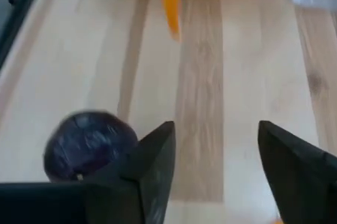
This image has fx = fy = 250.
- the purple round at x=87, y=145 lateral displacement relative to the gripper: left 8.3 cm
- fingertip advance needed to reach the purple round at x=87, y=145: 4.5 cm
